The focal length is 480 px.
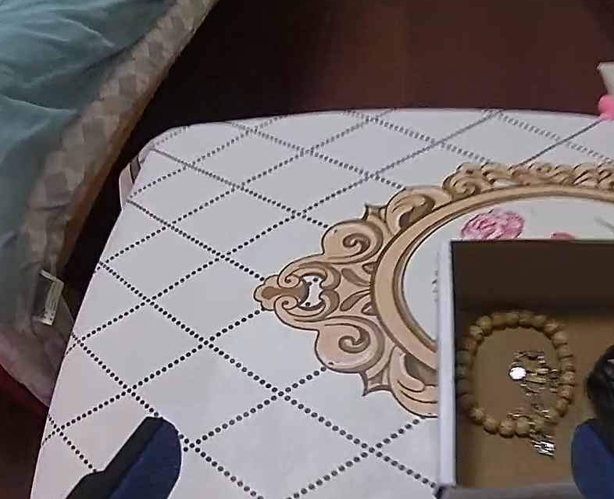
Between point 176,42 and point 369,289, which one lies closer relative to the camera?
point 369,289

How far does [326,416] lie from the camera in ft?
0.869

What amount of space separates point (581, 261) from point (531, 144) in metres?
0.166

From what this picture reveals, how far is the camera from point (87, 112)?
0.528 metres

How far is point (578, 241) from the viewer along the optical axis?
219 millimetres

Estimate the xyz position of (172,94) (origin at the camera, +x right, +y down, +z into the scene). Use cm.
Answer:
(-41.3, -46.6, 135.5)

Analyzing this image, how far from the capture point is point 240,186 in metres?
0.391

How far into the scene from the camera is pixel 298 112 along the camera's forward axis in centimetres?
118.5

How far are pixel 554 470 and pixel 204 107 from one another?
1254mm

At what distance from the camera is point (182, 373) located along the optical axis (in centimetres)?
29.9

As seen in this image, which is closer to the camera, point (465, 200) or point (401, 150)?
point (465, 200)

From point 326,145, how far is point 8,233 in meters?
0.303

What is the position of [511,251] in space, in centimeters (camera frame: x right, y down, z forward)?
(10.5, 0.0, 23.2)

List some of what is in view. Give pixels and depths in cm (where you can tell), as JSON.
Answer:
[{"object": "table", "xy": [252, 376], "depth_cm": 28.8}, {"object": "wooden bead bracelet", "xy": [479, 368]}]

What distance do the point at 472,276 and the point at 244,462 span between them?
0.553 ft

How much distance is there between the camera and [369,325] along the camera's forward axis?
294mm

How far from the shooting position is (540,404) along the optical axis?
238mm

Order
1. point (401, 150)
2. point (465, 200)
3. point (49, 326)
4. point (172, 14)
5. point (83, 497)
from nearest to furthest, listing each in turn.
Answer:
point (83, 497) → point (465, 200) → point (401, 150) → point (49, 326) → point (172, 14)
